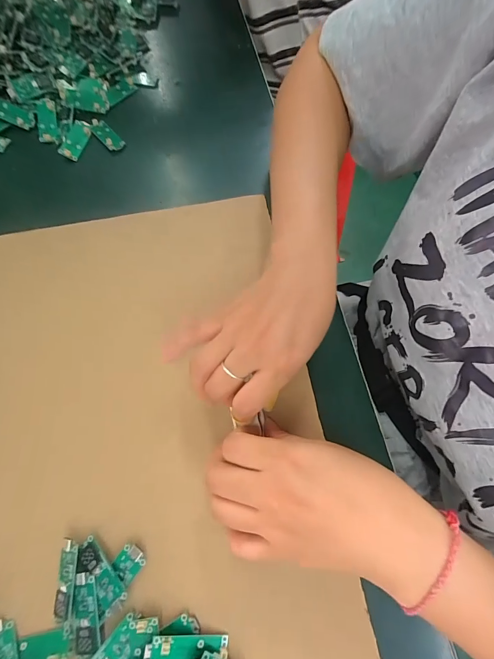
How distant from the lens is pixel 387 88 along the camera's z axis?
0.789ft

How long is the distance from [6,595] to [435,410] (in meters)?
0.318

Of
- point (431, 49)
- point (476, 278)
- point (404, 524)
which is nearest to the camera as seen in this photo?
point (404, 524)

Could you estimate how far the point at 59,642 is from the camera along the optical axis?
208 mm

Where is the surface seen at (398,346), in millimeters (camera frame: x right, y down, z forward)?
(116, 13, 246)

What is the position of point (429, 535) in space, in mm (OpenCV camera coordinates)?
(92, 104, 160)

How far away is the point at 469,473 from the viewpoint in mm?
193

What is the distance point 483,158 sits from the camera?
181mm

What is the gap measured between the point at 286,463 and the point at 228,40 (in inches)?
20.79

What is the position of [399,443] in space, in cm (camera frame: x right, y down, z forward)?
(14.4, 10.9, 30.2)

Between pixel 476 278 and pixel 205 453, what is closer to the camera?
pixel 476 278

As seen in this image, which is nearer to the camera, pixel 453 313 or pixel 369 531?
pixel 369 531

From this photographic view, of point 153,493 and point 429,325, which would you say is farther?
point 153,493

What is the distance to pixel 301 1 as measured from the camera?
478mm

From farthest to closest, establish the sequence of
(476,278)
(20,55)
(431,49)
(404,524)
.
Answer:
(20,55)
(431,49)
(476,278)
(404,524)

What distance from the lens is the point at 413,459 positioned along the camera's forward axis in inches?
11.73

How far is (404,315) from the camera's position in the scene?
0.235 meters

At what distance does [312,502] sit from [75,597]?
0.583 feet

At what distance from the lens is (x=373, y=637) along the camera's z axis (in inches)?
8.21

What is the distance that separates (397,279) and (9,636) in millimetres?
362

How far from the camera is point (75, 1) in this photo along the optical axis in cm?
39.0

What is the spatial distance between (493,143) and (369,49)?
12.7 cm

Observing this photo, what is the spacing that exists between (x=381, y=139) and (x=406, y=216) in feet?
0.233
